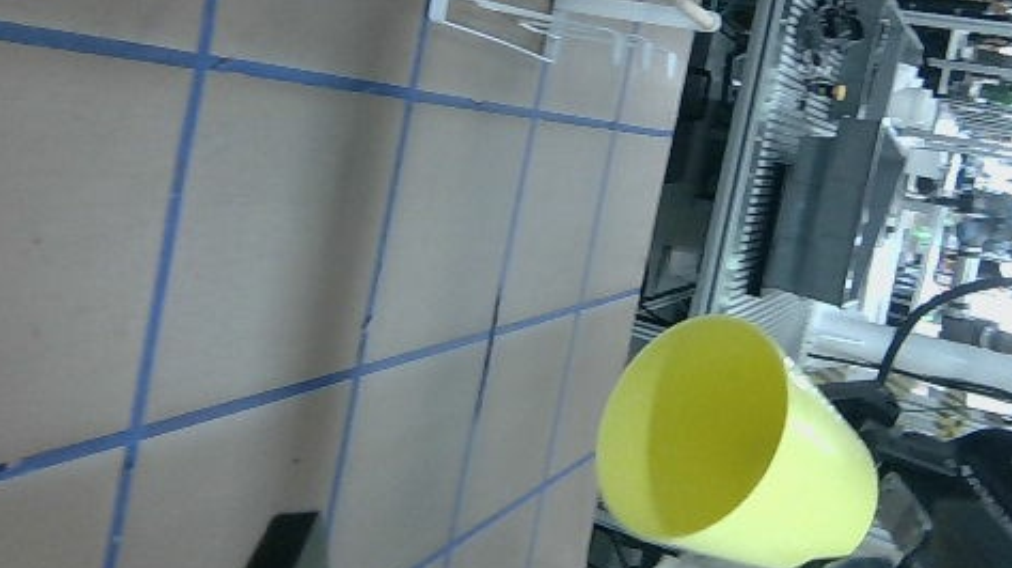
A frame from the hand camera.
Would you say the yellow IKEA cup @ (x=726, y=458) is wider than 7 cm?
yes
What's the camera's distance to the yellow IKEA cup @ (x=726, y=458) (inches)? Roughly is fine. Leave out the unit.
13
